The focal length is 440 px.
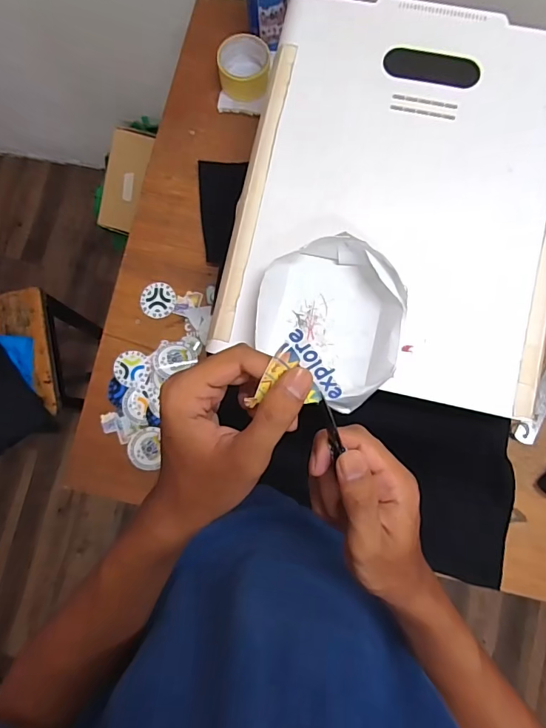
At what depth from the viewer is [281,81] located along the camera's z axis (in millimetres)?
585

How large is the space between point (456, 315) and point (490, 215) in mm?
134

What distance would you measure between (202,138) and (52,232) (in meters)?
1.103

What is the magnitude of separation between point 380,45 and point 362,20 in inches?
1.75

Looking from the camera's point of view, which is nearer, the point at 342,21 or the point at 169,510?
the point at 169,510

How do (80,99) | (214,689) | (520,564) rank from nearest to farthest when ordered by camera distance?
(214,689) < (520,564) < (80,99)

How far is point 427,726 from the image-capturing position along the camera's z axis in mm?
283

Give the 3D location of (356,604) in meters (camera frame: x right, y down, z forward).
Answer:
(0.068, 0.196, 0.359)

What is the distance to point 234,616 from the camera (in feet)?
1.062

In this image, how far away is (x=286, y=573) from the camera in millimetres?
381

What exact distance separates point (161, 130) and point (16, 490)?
1269 mm

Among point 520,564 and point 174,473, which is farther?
point 520,564

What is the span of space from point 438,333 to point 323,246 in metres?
0.173

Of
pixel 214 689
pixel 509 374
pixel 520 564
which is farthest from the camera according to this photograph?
pixel 520 564

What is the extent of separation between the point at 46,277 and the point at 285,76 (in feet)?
4.299

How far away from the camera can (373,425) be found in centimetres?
64.6

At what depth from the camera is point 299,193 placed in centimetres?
56.6

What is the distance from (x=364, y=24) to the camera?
587 millimetres

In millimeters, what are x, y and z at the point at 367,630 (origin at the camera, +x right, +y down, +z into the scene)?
(73, 206, 341)

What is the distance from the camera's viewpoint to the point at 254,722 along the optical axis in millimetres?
249

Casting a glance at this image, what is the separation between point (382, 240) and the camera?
1.825 ft

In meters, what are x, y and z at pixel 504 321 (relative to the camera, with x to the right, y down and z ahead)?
(0.278, -0.051, 0.537)

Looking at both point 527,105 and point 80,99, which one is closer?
point 527,105
